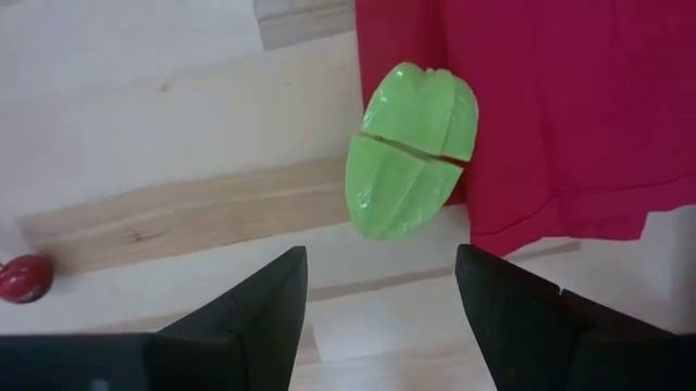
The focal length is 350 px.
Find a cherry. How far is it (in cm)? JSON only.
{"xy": [22, 278], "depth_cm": 17.4}
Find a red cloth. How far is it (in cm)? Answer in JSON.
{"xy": [544, 109], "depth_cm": 15.1}
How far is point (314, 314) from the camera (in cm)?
20.3
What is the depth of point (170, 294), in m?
0.198
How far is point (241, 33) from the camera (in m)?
0.156
